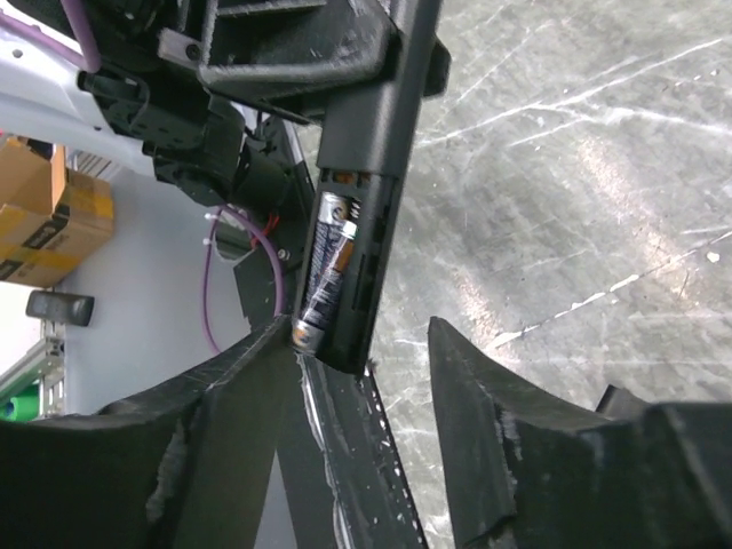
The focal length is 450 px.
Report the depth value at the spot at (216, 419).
Close to 0.079 meters.

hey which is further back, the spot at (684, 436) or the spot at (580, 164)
The spot at (580, 164) is further.

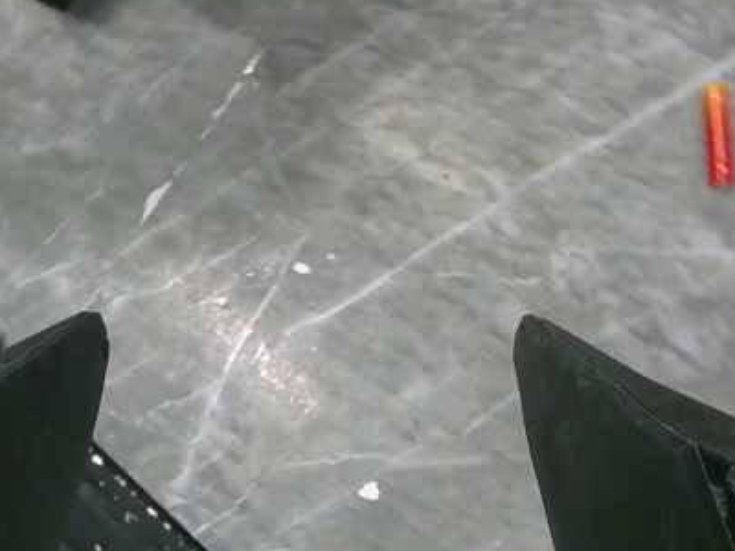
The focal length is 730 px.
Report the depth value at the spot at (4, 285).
Close to 0.381 meters.

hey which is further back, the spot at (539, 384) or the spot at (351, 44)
The spot at (351, 44) is further.

